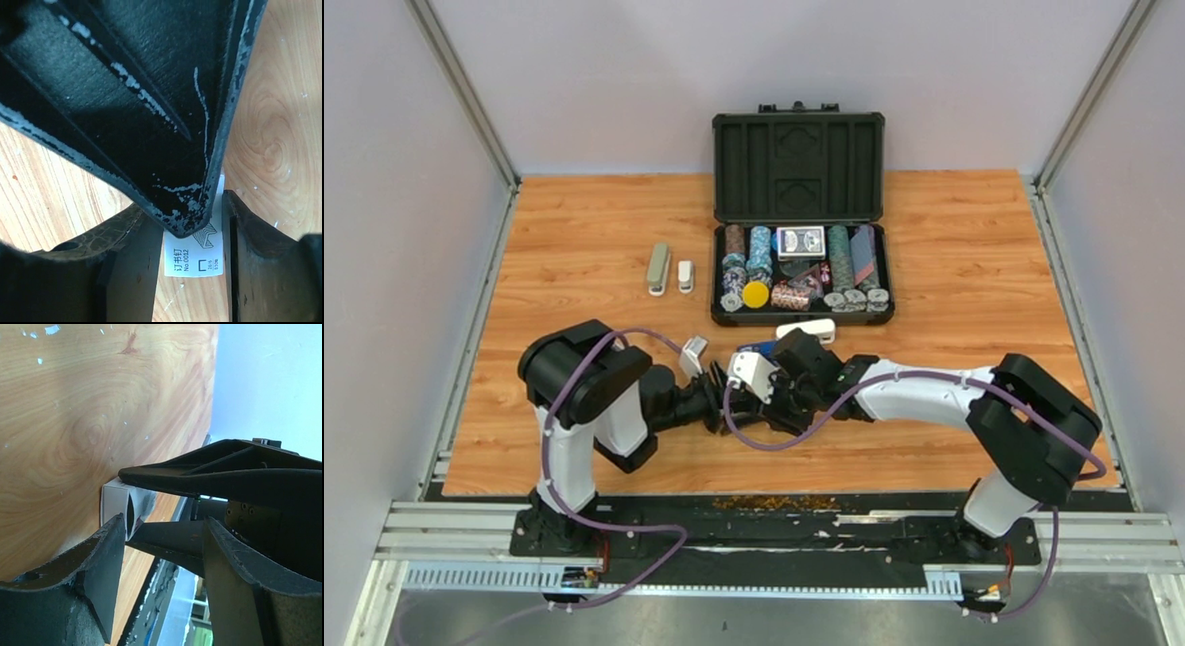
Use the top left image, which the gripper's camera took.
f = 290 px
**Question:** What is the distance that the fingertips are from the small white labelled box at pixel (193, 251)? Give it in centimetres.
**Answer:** 2.9 centimetres

